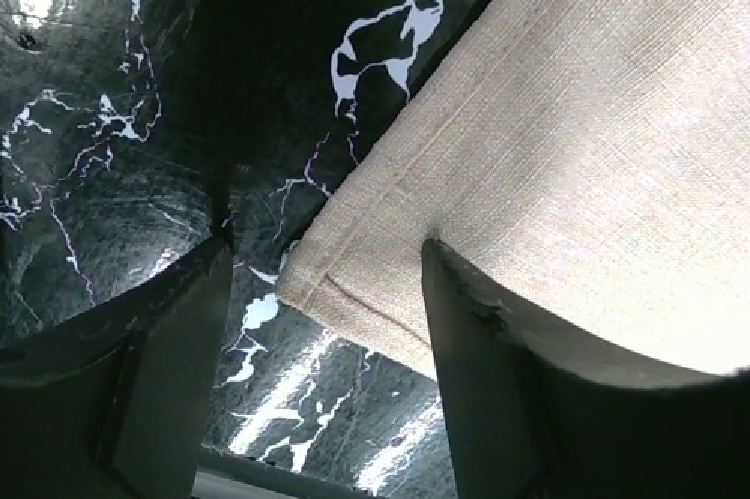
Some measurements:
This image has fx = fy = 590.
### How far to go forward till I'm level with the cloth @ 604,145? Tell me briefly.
1.8 centimeters ahead.

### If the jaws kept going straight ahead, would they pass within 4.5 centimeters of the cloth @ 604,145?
No.

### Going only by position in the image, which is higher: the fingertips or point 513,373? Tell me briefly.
The fingertips are higher in the image.

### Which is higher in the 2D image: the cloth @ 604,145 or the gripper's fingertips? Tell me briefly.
In the 2D image, the cloth @ 604,145 appears higher than the gripper's fingertips.

